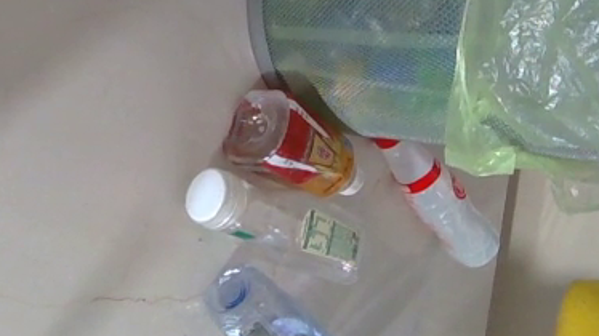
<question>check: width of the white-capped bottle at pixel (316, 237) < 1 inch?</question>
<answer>No</answer>
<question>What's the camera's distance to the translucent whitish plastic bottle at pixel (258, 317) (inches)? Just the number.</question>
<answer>17</answer>
